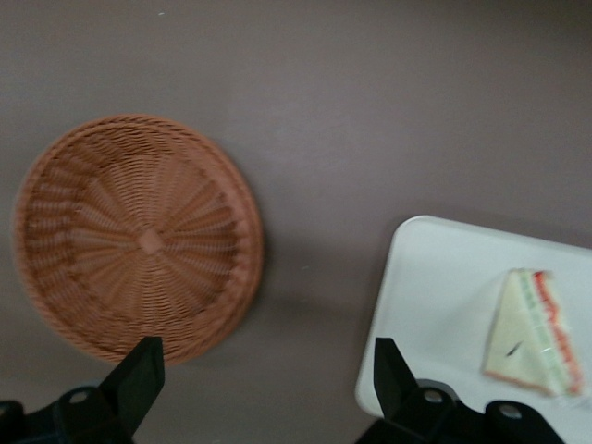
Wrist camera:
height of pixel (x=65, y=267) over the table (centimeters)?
~2.0cm
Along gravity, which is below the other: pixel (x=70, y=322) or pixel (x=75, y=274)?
pixel (x=75, y=274)
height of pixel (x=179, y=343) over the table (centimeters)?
~4.1cm
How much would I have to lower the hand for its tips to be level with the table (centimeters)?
~29.2cm
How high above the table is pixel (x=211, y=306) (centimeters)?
~2.0cm
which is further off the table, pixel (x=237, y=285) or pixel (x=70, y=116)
pixel (x=237, y=285)
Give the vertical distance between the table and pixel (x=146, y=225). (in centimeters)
~1.6cm
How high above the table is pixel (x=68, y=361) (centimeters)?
~0.0cm
